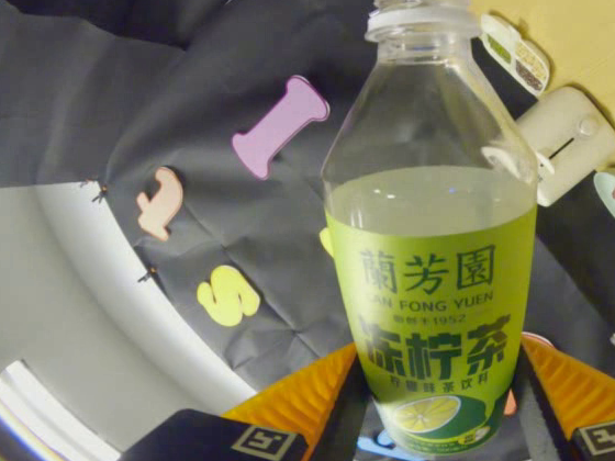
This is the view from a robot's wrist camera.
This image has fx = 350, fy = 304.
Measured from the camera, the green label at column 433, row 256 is 77 mm away.
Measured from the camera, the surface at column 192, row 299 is 1283 mm away.
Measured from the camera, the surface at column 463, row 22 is 73 mm away.
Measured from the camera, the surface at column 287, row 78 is 819 mm away.
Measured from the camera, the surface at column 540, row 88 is 498 mm away.
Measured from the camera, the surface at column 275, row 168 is 925 mm away.
